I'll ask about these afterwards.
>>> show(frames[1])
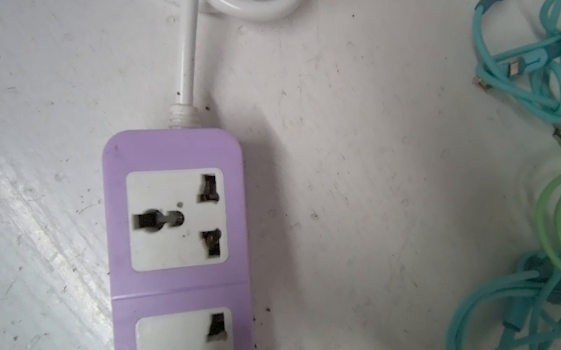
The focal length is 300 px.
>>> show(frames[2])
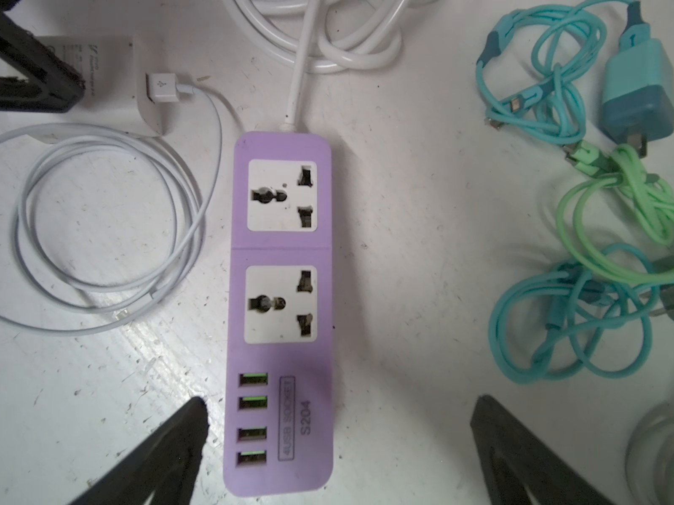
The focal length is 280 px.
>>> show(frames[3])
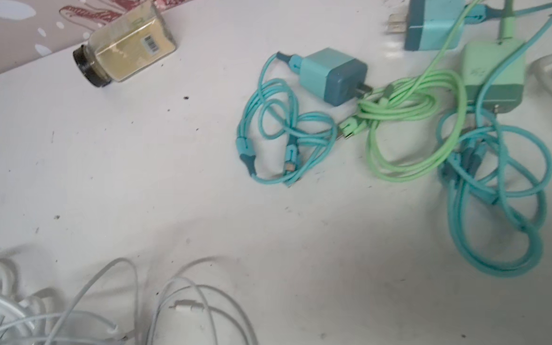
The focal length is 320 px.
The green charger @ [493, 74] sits 0.232 metres from the camera.
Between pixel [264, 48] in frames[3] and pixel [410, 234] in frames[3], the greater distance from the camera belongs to pixel [264, 48] in frames[3].
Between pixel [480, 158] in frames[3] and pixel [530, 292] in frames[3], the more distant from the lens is pixel [480, 158] in frames[3].
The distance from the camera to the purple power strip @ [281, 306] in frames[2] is 0.137 metres.
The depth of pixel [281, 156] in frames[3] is 0.290 metres.
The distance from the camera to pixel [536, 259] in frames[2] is 0.183 metres.
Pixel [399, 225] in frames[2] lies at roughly 0.176 metres from the camera.
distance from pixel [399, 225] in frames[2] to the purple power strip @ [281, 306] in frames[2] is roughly 0.086 metres
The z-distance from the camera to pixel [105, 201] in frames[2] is 0.162 metres.
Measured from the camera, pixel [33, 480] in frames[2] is 0.146 metres away.
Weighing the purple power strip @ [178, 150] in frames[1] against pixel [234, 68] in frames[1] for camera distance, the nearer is the purple power strip @ [178, 150] in frames[1].
